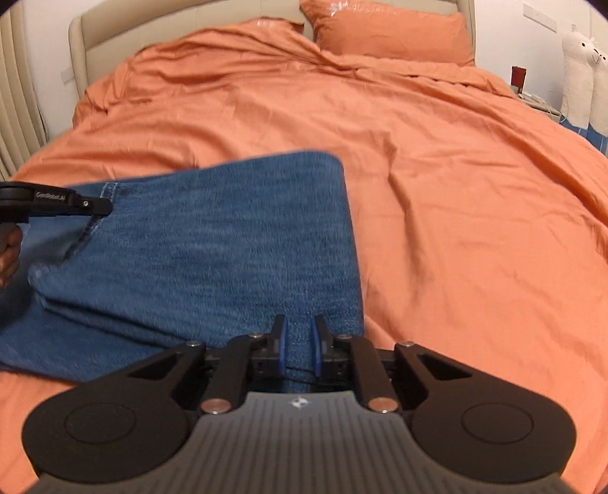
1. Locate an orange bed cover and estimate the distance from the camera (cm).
column 437, row 190, 25.1 cm
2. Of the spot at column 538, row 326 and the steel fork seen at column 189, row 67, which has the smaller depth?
Steel fork not visible
